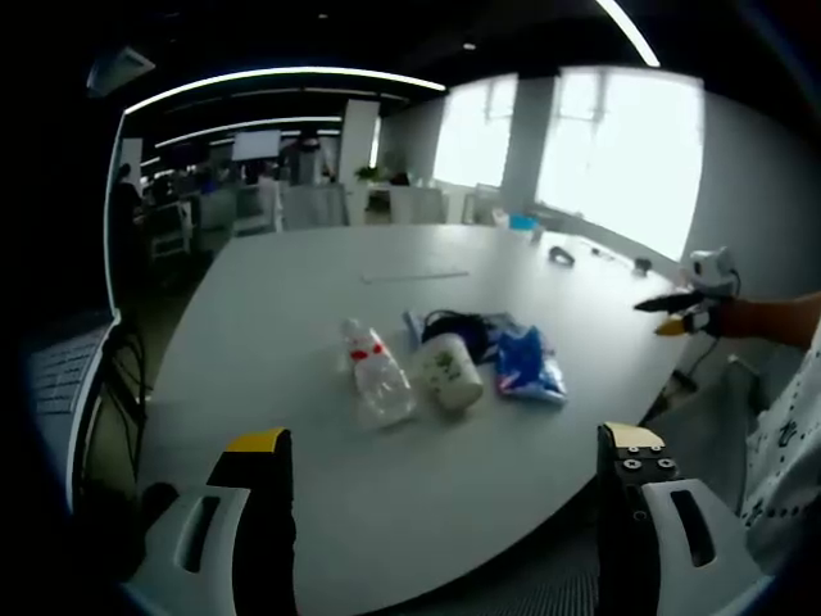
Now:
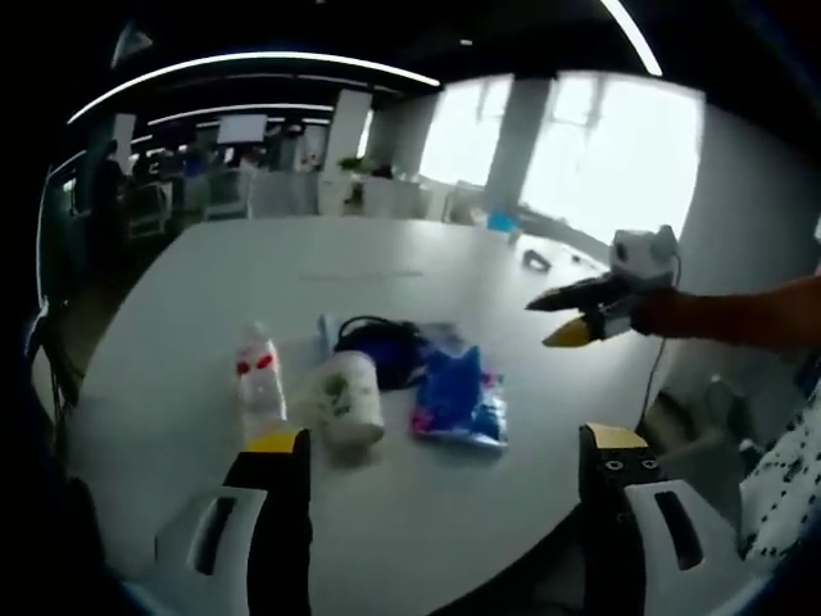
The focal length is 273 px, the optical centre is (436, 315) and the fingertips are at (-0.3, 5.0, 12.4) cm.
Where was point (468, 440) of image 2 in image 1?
[540, 395]
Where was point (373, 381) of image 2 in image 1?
[468, 355]
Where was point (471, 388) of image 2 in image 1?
[536, 358]
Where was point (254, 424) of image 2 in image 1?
[377, 399]
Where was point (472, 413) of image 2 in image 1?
[540, 376]
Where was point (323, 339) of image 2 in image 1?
[411, 330]
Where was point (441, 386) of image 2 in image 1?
[512, 360]
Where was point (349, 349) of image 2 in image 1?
[444, 333]
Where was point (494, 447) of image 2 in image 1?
[559, 399]
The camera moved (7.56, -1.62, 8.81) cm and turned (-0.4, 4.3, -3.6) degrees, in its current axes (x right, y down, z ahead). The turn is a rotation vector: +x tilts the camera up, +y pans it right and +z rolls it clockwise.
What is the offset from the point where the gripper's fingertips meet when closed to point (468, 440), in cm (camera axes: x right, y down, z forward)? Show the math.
Match in image 1: (540, 395)
Lens distortion: too large to triangulate
Depth by eye ≈ 25.9 cm
Right of the camera ≈ 3.3 cm
Down from the camera ≈ 12.8 cm
Offset = (right, down, depth) − fingertips = (3.3, 12.8, 25.9) − (-0.3, 5.0, 12.4) = (3.6, 7.8, 13.5) cm
Between the fingers? no
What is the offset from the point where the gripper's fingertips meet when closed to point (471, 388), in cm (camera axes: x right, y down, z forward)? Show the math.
Match in image 1: (536, 358)
Lens distortion: too large to triangulate
Depth by eye ≈ 31.0 cm
Right of the camera ≈ 4.1 cm
Down from the camera ≈ 8.5 cm
Offset = (right, down, depth) − fingertips = (4.1, 8.5, 31.0) − (-0.3, 5.0, 12.4) = (4.4, 3.5, 18.6) cm
Between the fingers? no
